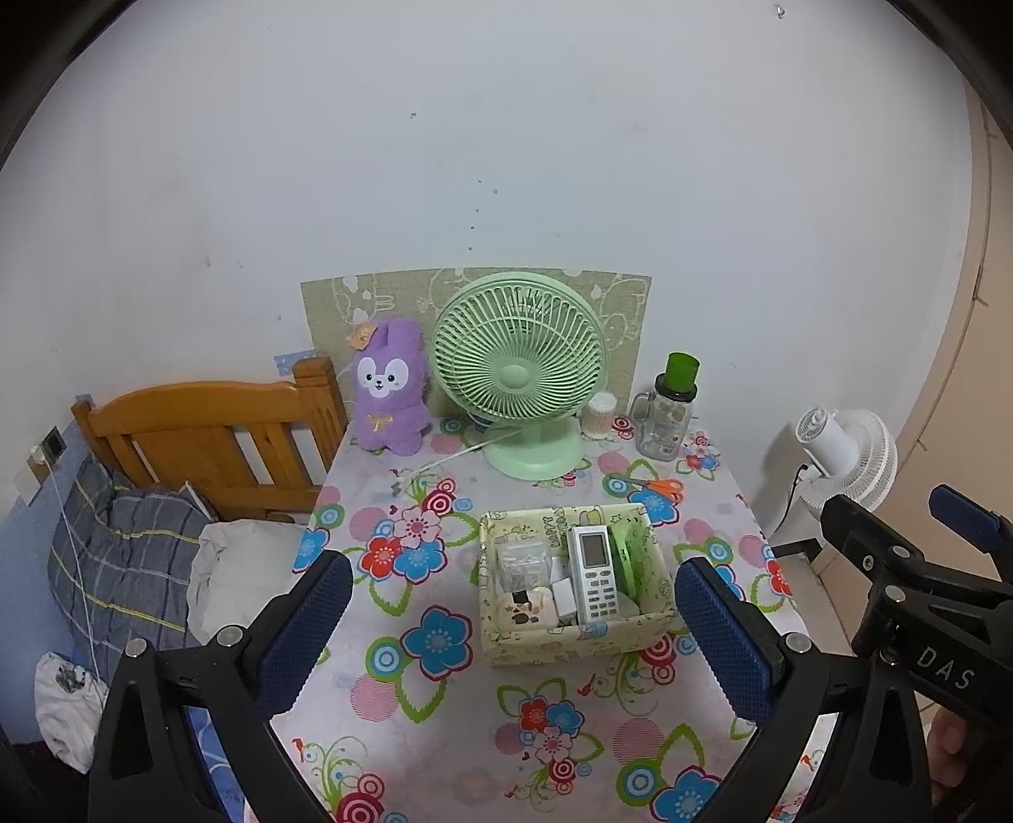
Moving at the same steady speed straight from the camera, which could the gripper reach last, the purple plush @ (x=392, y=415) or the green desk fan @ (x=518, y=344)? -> the purple plush
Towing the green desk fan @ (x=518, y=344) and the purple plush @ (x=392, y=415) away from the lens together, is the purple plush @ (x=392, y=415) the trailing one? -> no
